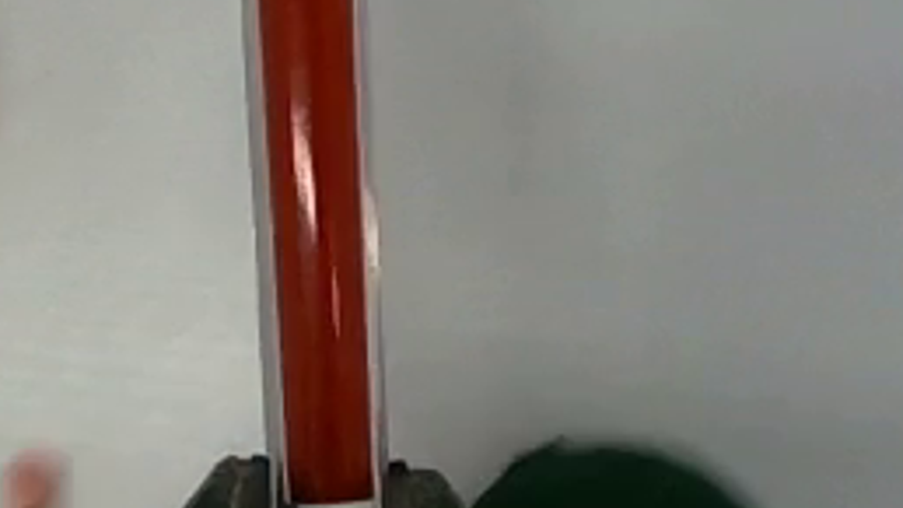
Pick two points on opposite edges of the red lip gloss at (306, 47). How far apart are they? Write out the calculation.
True size ≈ 1.2 cm
Edge pixels: (251, 50), (363, 44)
Size in pixels = √((363 − 251)² + (50 − 44)²) = 112 px
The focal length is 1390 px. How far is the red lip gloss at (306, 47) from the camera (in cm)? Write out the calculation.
Depth = focal length × true size ÷ size in pixels = 1390 × 1.2 ÷ 112 = 14.9 cm
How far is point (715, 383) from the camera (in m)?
0.208
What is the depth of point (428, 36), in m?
0.217
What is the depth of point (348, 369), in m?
0.145
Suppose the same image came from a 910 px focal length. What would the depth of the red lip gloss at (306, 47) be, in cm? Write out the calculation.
Depth = focal length × true size ÷ size in pixels = 910 × 1.2 ÷ 112 = 9.8 cm
